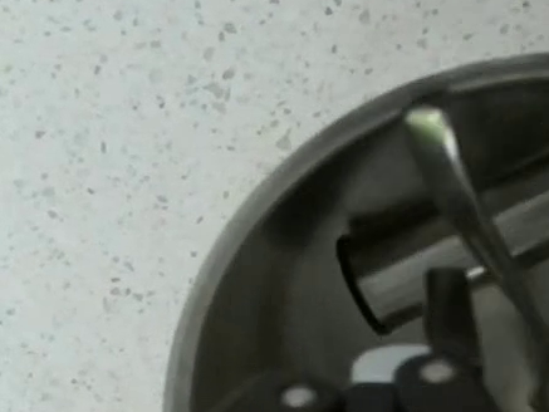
(1) Where along the depth axis is point (229, 136), counting from the camera in metres?
Solution: 0.294
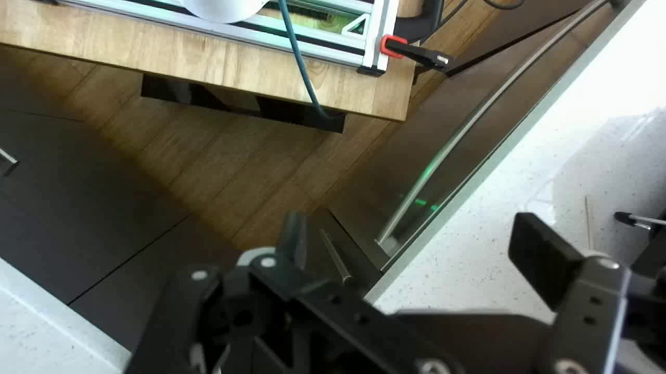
(2) Where along the depth axis is point (247, 21), counting from the camera in metres?
Solution: 0.584
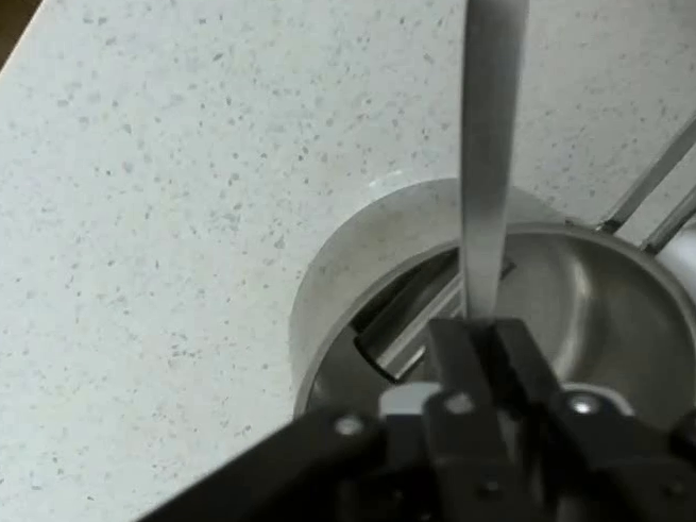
(3) Where along the depth axis is point (168, 488), counting from the camera in metres?
Solution: 0.406
